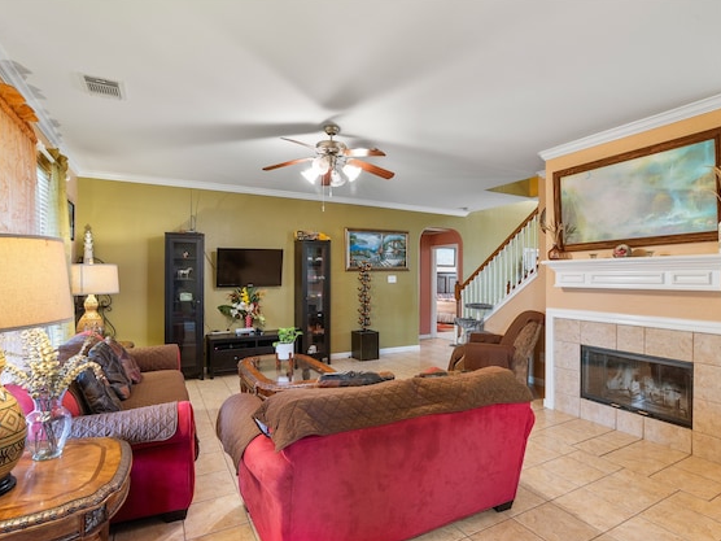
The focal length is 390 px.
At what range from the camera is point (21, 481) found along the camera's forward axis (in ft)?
4.44

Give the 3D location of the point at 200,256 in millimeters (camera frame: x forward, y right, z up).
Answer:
(5047, -2091, 185)

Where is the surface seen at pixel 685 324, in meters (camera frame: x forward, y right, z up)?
(3.10, 2.59, -0.43)

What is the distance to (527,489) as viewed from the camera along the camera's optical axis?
255 centimetres

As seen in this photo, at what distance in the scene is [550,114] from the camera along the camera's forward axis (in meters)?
3.13

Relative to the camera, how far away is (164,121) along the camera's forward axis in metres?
3.24

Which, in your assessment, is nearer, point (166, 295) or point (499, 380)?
point (499, 380)

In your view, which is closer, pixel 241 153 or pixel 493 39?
pixel 493 39

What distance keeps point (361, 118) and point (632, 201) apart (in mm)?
2472

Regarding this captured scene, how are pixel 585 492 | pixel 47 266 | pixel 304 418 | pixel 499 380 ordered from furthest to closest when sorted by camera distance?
pixel 585 492 > pixel 499 380 > pixel 304 418 > pixel 47 266

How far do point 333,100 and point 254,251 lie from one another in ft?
10.6

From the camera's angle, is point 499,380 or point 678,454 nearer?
point 499,380

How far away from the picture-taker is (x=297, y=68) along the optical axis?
2.42 m

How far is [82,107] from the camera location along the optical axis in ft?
9.75

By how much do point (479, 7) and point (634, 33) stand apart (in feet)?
3.05

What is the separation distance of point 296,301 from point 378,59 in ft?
13.9

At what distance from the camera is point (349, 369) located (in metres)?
5.69

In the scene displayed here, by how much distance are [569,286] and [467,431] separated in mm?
2527

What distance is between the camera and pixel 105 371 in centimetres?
265

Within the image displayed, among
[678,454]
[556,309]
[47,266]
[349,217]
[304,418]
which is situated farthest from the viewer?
[349,217]

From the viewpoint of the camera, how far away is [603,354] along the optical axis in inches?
145

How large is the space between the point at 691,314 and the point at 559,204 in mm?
1494

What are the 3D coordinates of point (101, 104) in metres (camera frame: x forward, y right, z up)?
(2.92, -1.96, 1.26)
